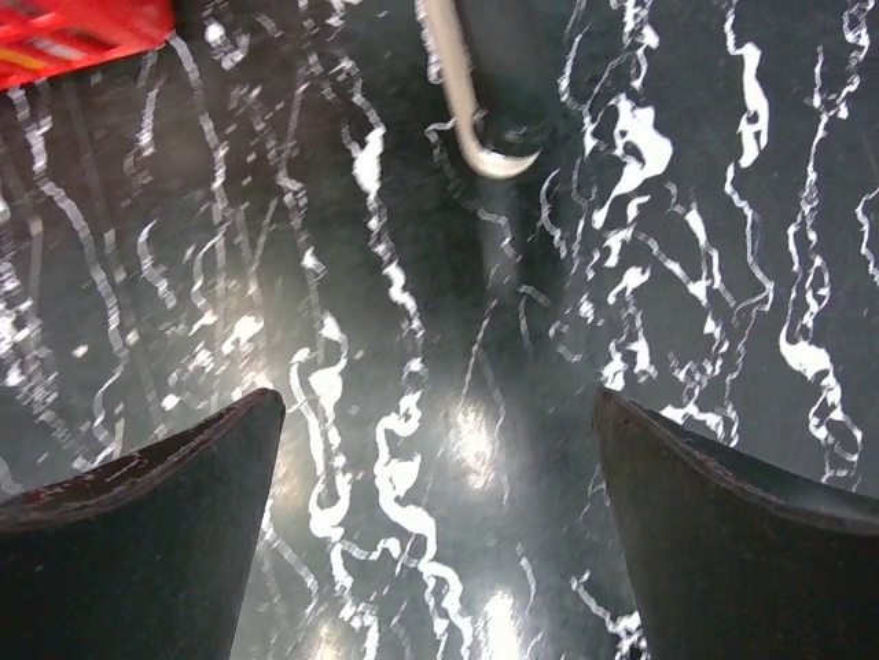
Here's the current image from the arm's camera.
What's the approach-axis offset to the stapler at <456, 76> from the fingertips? I'd say 15 cm.
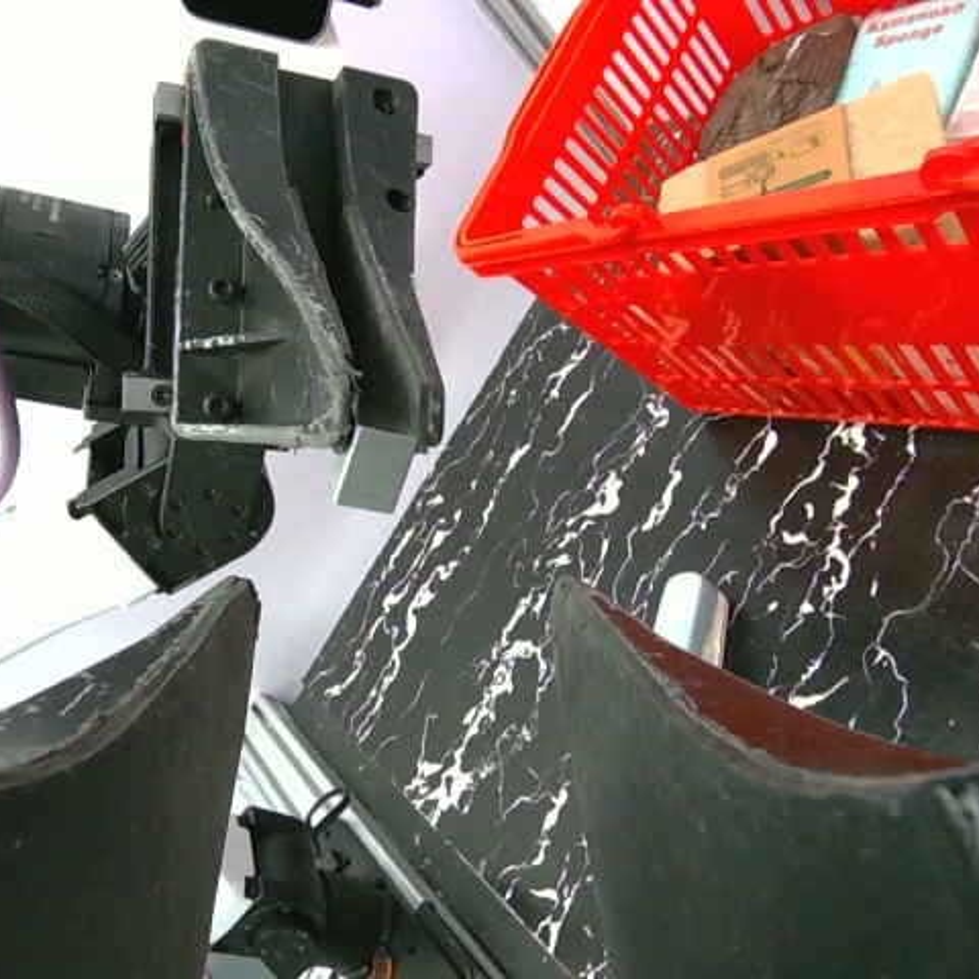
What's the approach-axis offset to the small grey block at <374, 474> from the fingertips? I'd say 2 cm.
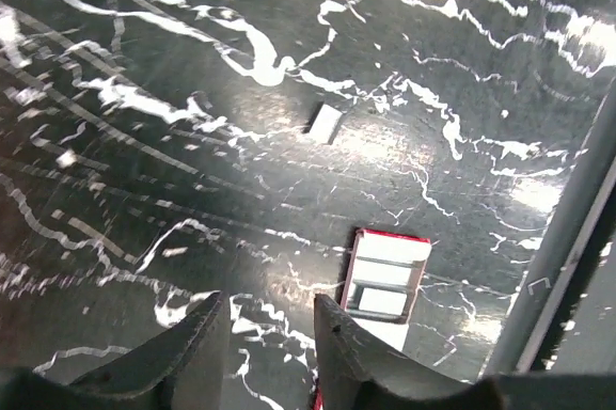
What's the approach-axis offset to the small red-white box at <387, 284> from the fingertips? I'd say 5 cm.
